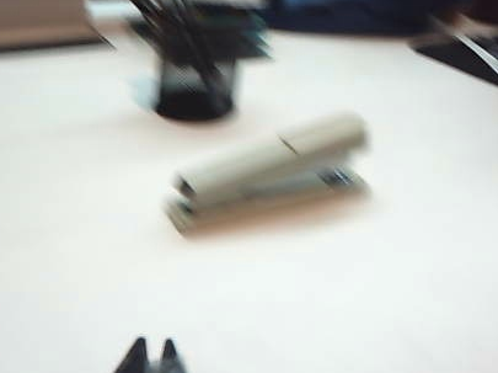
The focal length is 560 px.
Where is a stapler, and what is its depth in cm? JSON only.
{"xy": [296, 168], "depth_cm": 39.2}
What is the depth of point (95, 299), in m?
0.315
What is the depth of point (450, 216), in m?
0.415
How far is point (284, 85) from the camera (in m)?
0.616
